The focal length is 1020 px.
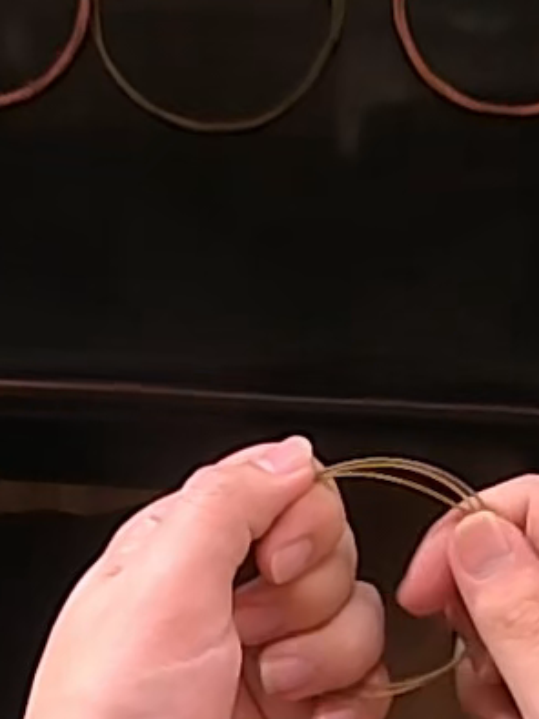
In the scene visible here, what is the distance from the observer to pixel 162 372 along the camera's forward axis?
4.939 ft

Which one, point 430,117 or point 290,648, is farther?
point 430,117

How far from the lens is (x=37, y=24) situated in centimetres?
123.3

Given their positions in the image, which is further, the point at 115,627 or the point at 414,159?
the point at 414,159

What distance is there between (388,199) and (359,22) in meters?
0.22

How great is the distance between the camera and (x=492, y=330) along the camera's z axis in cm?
142.5

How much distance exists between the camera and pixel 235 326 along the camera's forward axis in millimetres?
1491

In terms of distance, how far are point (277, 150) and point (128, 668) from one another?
49.06 inches

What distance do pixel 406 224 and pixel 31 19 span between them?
523mm

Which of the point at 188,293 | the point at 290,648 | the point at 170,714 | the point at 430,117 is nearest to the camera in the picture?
the point at 170,714

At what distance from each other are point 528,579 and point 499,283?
1216mm

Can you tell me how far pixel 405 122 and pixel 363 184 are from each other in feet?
0.32

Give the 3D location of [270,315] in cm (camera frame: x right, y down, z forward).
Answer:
(0.2, -5.9, 148.2)

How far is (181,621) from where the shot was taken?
215 mm

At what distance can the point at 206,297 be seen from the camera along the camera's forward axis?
58.29 inches

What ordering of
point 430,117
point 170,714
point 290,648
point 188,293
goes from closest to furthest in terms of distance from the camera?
point 170,714, point 290,648, point 430,117, point 188,293

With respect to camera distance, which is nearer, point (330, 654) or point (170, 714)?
point (170, 714)

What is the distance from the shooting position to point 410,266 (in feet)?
4.71

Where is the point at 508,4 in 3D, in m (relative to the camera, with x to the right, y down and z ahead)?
(0.349, -0.507, 1.571)

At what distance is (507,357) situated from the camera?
4.696 ft

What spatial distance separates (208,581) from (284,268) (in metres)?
1.25

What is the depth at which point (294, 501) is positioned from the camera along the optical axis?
0.781 ft

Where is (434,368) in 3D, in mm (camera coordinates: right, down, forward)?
(236, 14, 1470)
